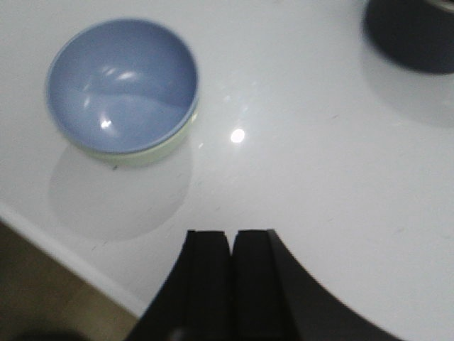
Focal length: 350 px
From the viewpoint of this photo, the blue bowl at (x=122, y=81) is 0.371 meters away.
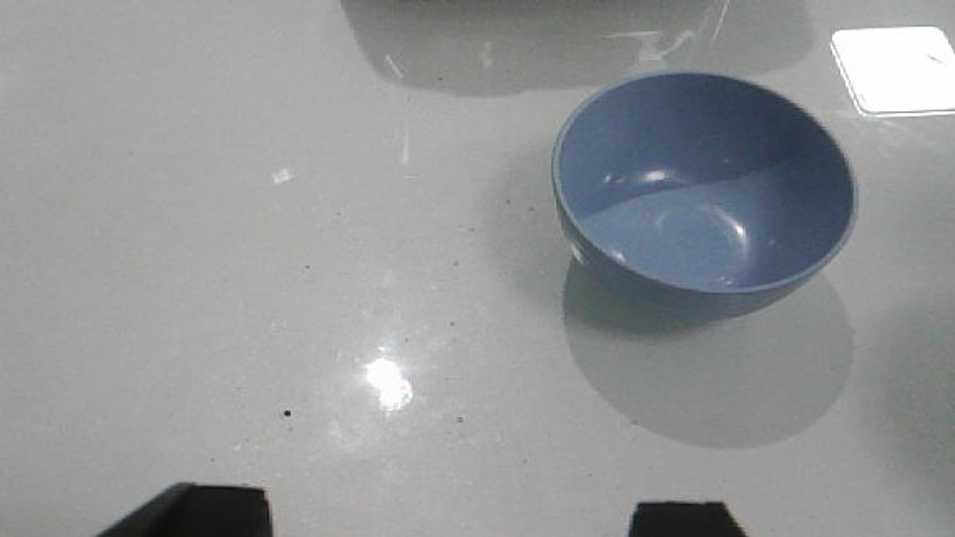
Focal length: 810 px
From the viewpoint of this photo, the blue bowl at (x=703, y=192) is 0.423 meters away.
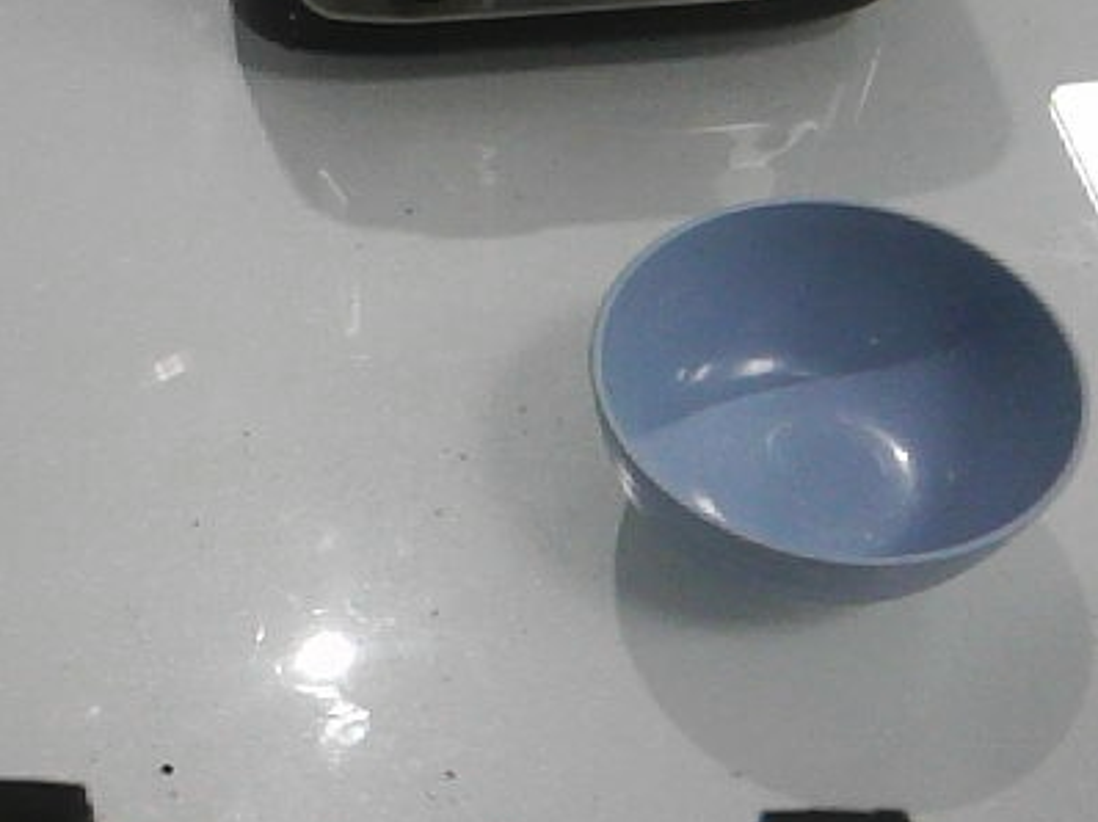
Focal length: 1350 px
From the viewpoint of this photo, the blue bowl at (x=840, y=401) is 0.429 meters away.
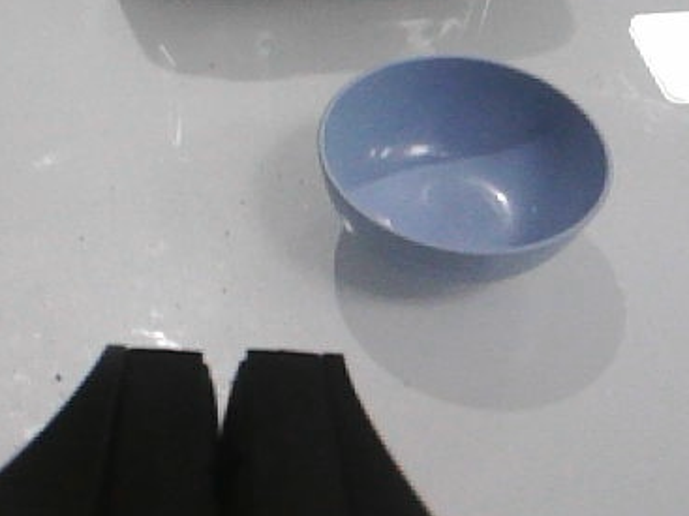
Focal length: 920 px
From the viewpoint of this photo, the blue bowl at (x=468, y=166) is 0.486 meters away.
